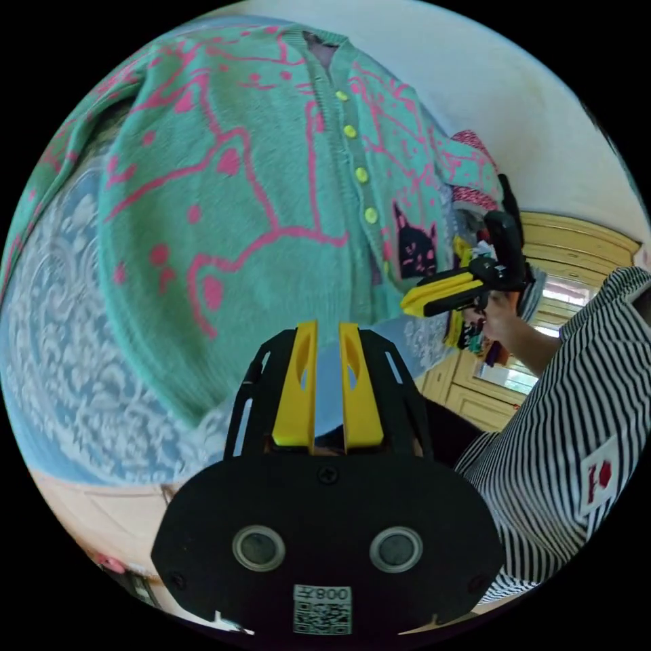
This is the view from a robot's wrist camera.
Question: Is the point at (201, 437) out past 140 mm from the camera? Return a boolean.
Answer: true

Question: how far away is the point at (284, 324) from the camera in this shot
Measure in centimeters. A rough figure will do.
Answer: 24 cm

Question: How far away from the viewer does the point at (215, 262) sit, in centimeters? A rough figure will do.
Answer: 17 cm

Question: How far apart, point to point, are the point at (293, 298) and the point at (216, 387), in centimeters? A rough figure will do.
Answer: 15 cm

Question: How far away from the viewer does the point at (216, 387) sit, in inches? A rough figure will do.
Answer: 8 in

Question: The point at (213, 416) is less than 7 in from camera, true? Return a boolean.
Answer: false

